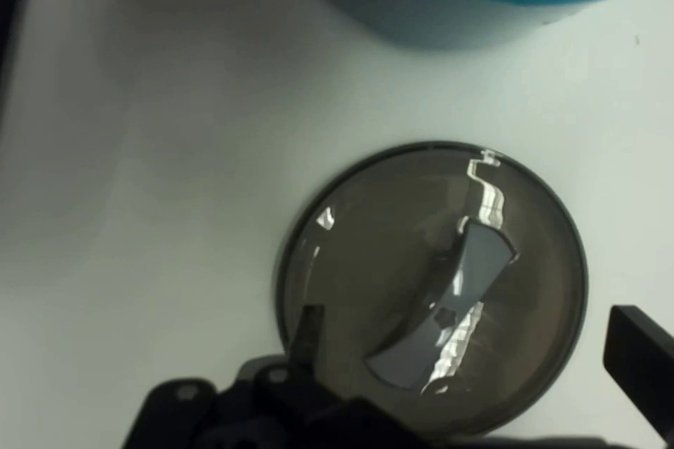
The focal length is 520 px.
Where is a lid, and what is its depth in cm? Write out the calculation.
Position in the image: (434, 253)
Endpoints: (303, 217), (571, 348)
Size in the image = sqrt((571 - 303)^2 + (348 - 217)^2) = 298 px
True size ≈ 11.3 cm
Distance from the camera = focal length * true size / size in the image = 520 * 11.3 / 298 = 19.7 cm
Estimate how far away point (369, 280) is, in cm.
18.6
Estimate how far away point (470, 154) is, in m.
0.18
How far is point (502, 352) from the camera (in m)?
0.20
